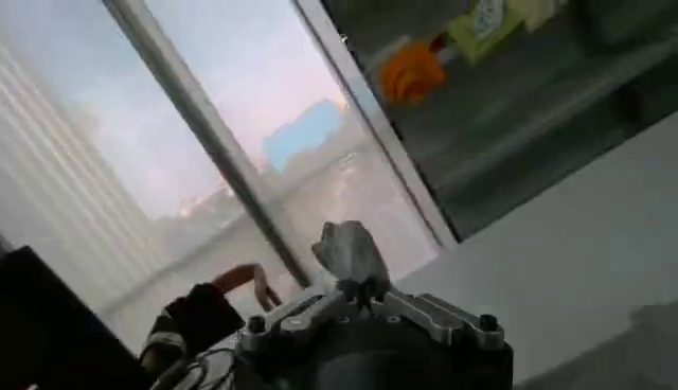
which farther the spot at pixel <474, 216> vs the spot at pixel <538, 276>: the spot at pixel <474, 216>
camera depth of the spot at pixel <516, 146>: 1.12 m
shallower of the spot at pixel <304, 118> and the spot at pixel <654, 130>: the spot at pixel <654, 130>
